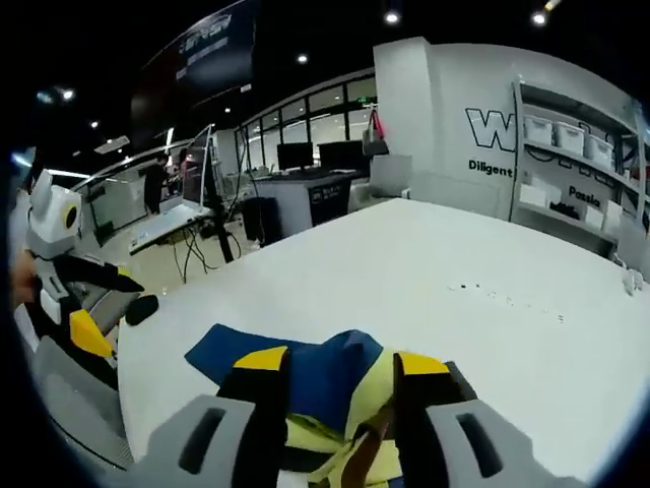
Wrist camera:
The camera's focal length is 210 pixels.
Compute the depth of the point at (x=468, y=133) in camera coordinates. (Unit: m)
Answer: 1.81 m
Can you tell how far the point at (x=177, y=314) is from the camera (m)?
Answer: 0.32 m
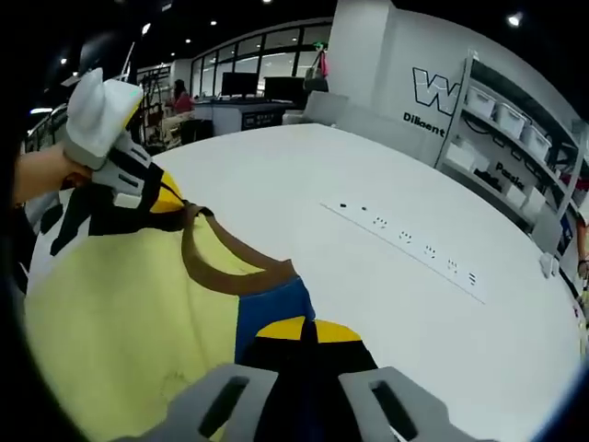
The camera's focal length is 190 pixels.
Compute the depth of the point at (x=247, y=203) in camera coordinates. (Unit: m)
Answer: 0.26 m
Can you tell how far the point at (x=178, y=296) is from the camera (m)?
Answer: 0.13 m
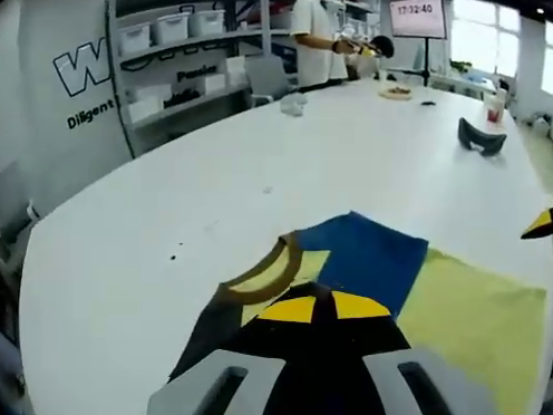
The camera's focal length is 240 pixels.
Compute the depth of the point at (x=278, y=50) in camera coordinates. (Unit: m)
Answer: 2.87 m
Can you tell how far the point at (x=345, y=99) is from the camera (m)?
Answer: 1.06 m
